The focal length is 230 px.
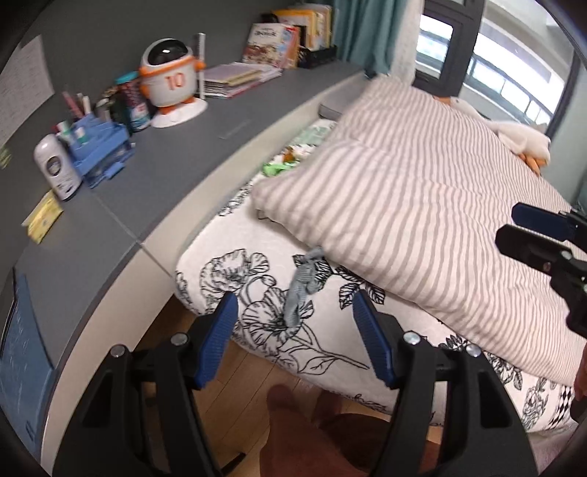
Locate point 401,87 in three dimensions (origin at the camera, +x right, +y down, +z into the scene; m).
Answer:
(0.477, -0.672, 0.756)

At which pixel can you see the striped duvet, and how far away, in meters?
[422,206], 0.394 meters

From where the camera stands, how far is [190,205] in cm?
38.5

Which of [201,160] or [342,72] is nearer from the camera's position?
[201,160]

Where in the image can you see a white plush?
(521,136)

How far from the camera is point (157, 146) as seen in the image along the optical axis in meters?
0.435

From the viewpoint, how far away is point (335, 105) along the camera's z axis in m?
0.664

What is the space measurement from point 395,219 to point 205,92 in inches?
26.89

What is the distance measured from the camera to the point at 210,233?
42.8 centimetres

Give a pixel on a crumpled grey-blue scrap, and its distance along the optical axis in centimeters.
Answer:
[303, 284], 36.8 centimeters

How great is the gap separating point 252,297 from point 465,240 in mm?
434

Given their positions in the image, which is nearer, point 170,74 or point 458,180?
point 170,74

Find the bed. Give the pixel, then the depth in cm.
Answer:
(257, 235), 41.7 cm

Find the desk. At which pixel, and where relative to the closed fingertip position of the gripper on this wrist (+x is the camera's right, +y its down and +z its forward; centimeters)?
(176, 158), offset (-24.9, -20.3, 27.6)

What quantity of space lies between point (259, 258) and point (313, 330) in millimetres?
154

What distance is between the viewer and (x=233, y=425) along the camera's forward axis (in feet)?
2.237

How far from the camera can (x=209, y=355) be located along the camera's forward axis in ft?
0.239

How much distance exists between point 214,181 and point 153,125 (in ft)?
1.079

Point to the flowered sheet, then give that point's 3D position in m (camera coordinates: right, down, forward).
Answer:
(264, 319), at (-0.049, 0.131, 0.344)

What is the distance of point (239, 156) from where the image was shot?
1.490 ft

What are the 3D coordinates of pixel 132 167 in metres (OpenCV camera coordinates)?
(-0.369, -0.162, 0.396)

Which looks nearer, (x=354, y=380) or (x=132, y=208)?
(x=354, y=380)

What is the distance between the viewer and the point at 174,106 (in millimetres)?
484
